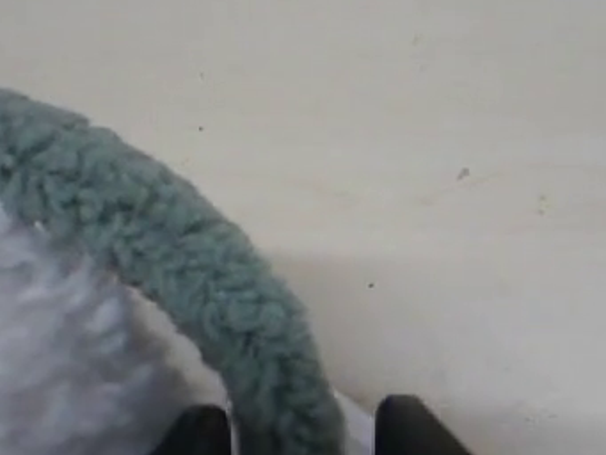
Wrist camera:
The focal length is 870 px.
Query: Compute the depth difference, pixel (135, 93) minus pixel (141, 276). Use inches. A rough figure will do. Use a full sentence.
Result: Pixel (135, 93) is farther from the camera than pixel (141, 276) by 7 inches.
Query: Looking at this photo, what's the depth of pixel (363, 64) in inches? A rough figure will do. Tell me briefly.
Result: The photo places pixel (363, 64) at a depth of 12 inches.
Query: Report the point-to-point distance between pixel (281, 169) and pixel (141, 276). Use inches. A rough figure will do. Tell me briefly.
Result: The estimated distance from pixel (141, 276) to pixel (281, 169) is 7 inches.
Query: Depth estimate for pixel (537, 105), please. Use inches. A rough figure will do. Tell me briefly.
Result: Looking through the camera, pixel (537, 105) is about 11 inches away.
